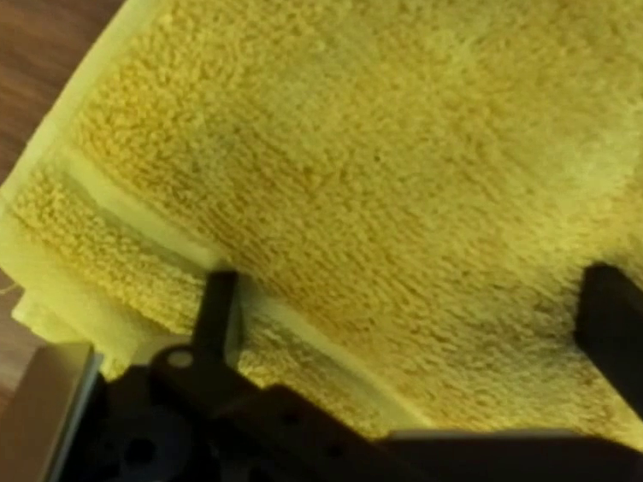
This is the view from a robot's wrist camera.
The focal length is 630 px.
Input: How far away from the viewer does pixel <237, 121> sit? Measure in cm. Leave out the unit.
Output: 15.2
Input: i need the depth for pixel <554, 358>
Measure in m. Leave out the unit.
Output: 0.178
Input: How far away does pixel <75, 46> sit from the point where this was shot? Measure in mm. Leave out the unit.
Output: 151
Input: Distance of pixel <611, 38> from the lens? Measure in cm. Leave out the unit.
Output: 14.7
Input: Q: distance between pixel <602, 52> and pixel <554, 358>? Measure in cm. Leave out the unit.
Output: 8.3
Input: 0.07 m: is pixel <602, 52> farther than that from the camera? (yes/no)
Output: yes
